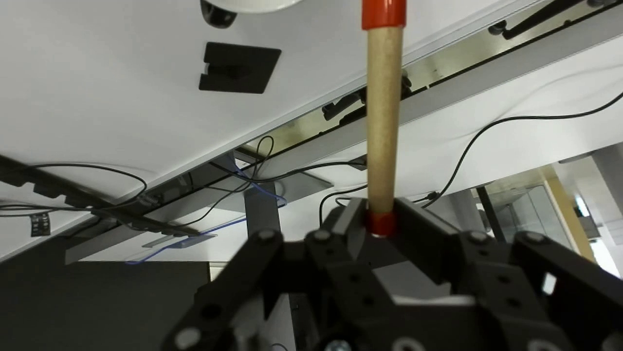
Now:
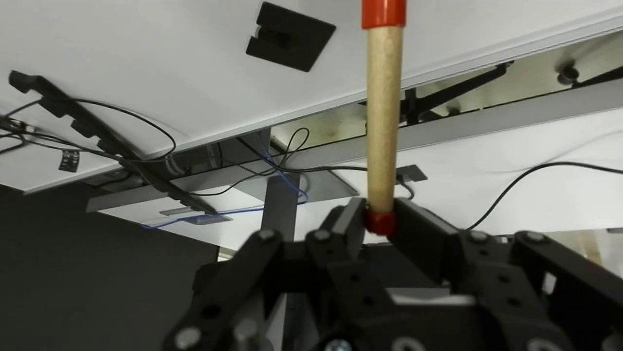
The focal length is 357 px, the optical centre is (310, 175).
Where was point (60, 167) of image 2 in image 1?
[32, 234]
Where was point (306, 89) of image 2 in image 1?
[264, 107]
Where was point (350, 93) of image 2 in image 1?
[306, 103]
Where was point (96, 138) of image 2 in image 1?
[63, 196]
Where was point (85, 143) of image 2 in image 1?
[52, 202]
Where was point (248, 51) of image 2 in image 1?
[201, 87]
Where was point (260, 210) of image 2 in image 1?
[243, 221]
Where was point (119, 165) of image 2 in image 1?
[91, 215]
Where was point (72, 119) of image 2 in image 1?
[33, 184]
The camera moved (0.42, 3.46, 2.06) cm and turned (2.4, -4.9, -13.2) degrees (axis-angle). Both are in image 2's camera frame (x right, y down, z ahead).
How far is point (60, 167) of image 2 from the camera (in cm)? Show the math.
Match in image 1: (32, 234)
Lens distortion: small
With the camera's turn undone = (32, 234) rotated by (-2.4, 4.9, 13.2) degrees = (70, 187)
Disparity in y = 187 - 167 = 20 px
Pixels from centre = 187 - 175 = 12 px
Depth = (focal length * move down - pixels from centre * move ahead) / disparity = (357 * 3.46 - 12 * 2.06) / 20 = (1235.22 - 24.72) / 20 = 1210.5 / 20 = 60.5 cm
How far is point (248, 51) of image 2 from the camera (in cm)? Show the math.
Match in image 1: (201, 87)
Lens distortion: small
With the camera's turn undone = (201, 87) rotated by (-2.4, 4.9, 13.2) degrees = (255, 86)
Disparity in y = 86 - 51 = 35 px
Pixels from centre = 86 - 175 = -89 px
Depth = (focal length * move down - pixels from centre * move ahead) / disparity = (357 * 3.46 - (-89) * 2.06) / 35 = (1235.22 - (-183.34)) / 35 = 1418.56 / 35 = 40.5 cm
